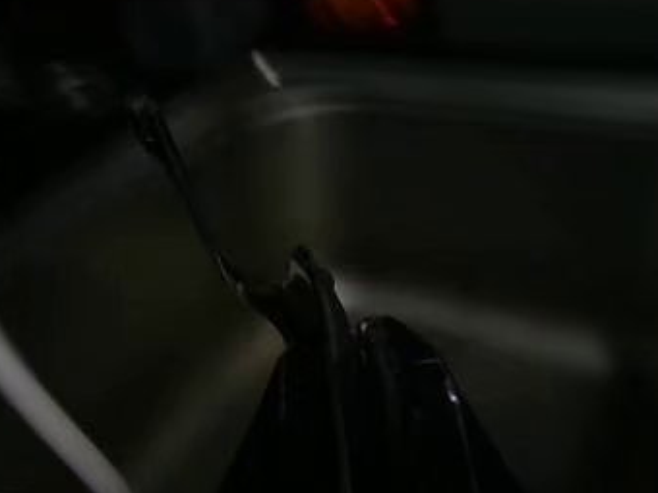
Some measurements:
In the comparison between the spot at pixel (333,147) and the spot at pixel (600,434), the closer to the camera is the spot at pixel (600,434).
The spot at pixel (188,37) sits 61.2 cm from the camera.
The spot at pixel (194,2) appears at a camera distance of 60.3 cm.
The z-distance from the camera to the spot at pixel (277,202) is 61.7 cm.
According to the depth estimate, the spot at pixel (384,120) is 59.8 cm from the camera.
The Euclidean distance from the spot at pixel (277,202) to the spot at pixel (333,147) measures 6.1 cm.
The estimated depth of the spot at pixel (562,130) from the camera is 54.1 cm.
